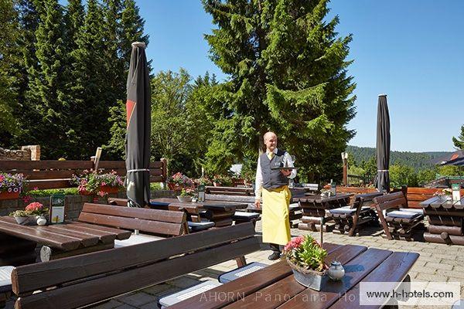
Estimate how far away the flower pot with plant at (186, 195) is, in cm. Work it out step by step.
Edges: (177, 195), (194, 195)
True span ≈ 31.7 cm
Span in pixels = 194 - 177 = 17 px
Focal length ≈ 320 px
Distance = focal length * true span / span in pixels = 320 * 31.7 / 17 = 596.7 cm
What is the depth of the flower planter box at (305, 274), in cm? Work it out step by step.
Edges: (287, 262), (325, 273)
True span ≈ 24.9 cm
Span in pixels = sqrt((325 - 287)^2 + (273 - 262)^2) = 40 px
Distance = focal length * true span / span in pixels = 320 * 24.9 / 40 = 199.2 cm
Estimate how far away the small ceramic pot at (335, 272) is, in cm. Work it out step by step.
Edges: (336, 261), (336, 280)
True span ≈ 12.9 cm
Span in pixels = 280 - 261 = 19 px
Distance = focal length * true span / span in pixels = 320 * 12.9 / 19 = 217.3 cm
